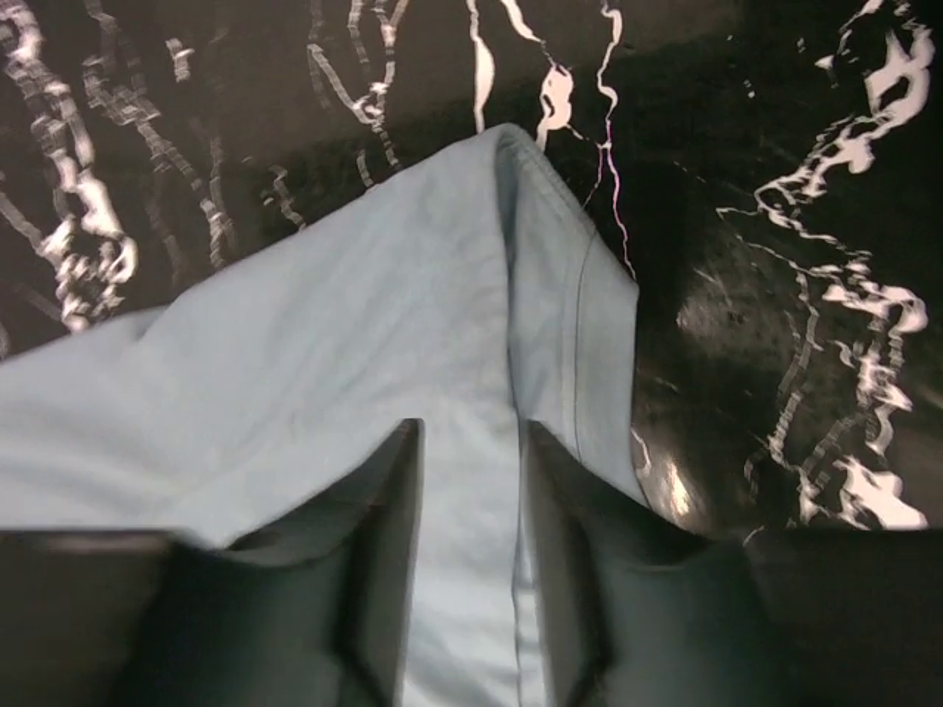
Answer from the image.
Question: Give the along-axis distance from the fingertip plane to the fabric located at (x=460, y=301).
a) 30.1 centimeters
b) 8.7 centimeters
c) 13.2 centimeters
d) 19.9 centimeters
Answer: b

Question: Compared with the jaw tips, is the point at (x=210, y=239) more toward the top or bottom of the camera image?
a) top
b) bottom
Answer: a

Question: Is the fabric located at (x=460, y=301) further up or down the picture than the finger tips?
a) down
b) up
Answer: b

